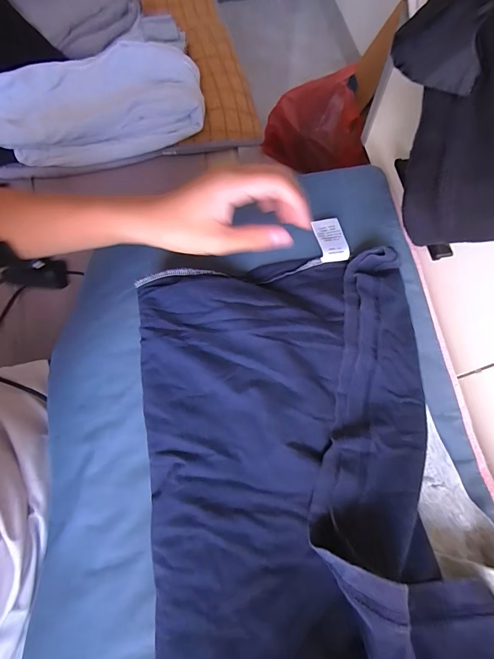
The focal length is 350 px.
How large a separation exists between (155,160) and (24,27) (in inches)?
14.77

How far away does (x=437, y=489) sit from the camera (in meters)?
0.321

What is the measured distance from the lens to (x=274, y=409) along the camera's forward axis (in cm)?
29.8

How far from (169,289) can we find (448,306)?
1.083 ft

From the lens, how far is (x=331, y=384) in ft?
1.029

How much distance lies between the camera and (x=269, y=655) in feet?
0.791

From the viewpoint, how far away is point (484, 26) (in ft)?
0.857

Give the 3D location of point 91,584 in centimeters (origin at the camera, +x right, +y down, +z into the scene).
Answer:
(-12.7, 20.7, 28.7)

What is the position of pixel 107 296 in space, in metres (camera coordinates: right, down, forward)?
(-0.157, -0.038, 0.386)

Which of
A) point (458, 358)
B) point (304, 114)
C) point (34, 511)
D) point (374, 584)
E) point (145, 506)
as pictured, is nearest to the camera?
point (374, 584)

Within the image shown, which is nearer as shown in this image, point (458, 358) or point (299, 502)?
point (299, 502)

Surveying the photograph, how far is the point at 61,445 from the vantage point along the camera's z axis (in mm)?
332

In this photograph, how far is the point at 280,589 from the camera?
26.4 cm

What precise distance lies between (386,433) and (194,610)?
0.655 ft

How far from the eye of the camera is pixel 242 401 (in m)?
0.301

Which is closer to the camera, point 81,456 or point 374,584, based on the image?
point 374,584

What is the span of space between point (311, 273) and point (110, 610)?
0.339 m

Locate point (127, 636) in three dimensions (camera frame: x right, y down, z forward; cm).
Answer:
(-9.0, 23.1, 26.9)

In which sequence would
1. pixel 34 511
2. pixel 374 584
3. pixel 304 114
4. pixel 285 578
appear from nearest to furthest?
pixel 374 584
pixel 285 578
pixel 34 511
pixel 304 114

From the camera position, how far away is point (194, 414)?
0.300m

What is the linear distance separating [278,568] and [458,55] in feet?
1.396

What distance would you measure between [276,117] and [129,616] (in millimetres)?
1527

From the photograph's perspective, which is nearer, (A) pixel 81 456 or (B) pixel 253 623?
(B) pixel 253 623
